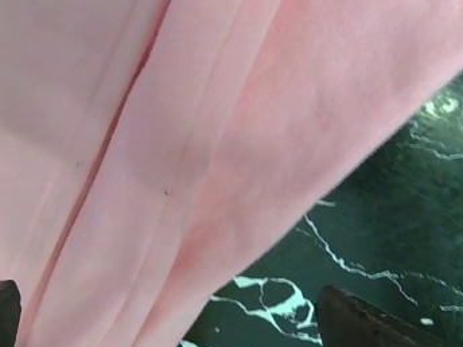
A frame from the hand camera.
Input: my fingertips and the pink cloth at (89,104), less than 2 inches apart? Yes or no?
Output: no
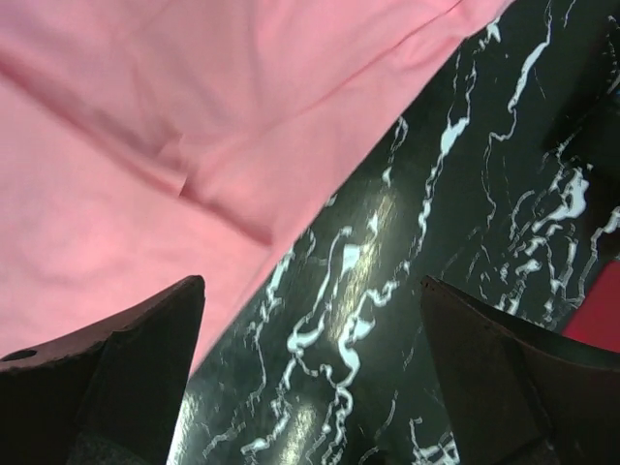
Input: my fingertips and the pink cloth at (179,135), less than 2 inches apart? Yes or no?
Output: no
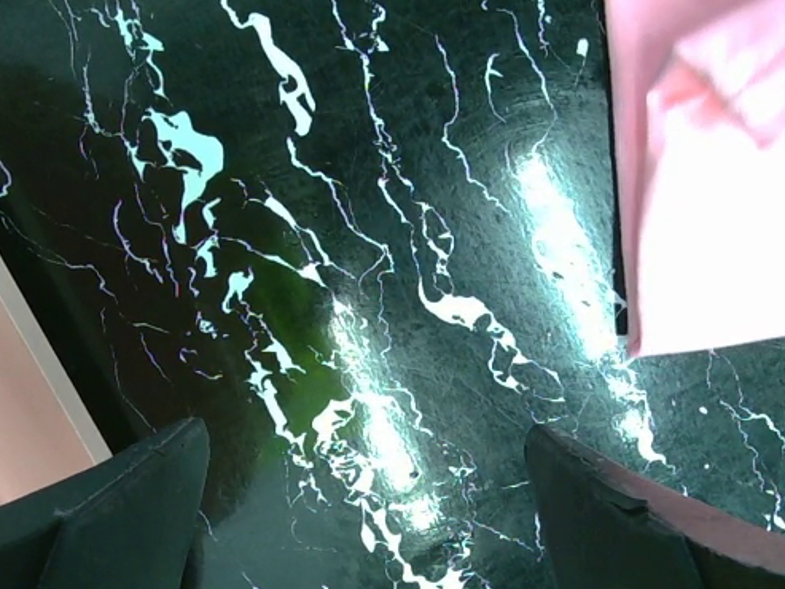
Input: my fingertips and the pink cloth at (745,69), less than 4 inches apart? Yes or no?
Output: no
